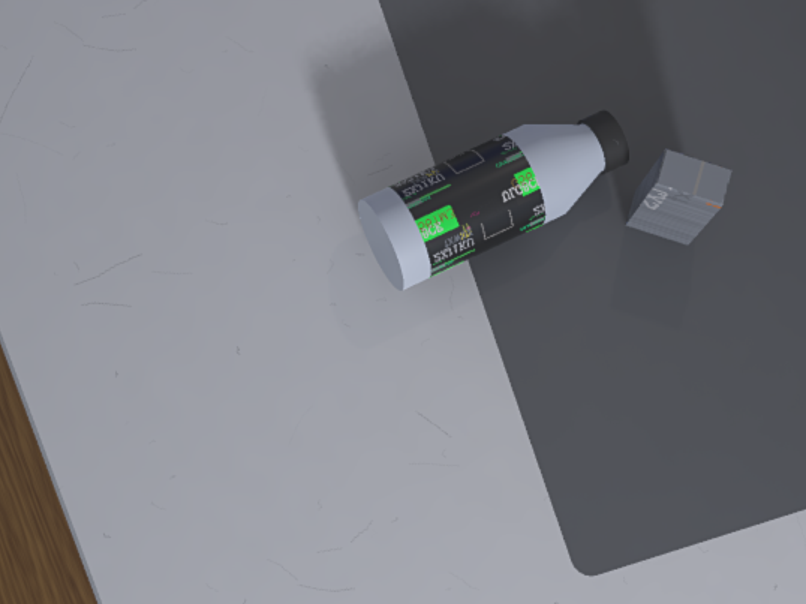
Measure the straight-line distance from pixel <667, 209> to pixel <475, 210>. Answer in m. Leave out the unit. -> 0.10
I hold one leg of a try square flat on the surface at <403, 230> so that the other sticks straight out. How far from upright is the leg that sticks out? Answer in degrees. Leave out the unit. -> 8
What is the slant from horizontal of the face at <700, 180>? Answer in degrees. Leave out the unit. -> 0
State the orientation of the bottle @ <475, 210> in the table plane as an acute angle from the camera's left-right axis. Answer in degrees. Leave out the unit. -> 27
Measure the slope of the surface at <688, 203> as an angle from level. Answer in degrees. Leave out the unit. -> 89
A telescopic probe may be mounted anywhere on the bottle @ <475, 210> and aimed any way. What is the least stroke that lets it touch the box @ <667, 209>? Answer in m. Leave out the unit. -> 0.01
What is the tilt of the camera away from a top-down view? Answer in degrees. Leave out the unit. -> 16
